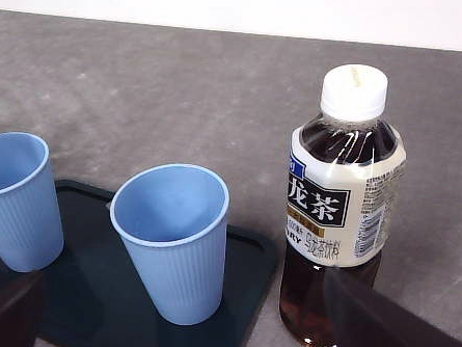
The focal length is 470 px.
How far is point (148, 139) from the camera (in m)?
0.567
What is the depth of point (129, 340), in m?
0.362
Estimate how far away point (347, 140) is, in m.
0.236
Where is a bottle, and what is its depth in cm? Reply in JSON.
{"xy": [347, 158], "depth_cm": 23.5}
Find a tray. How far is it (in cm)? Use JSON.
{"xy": [103, 318], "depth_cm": 37.9}
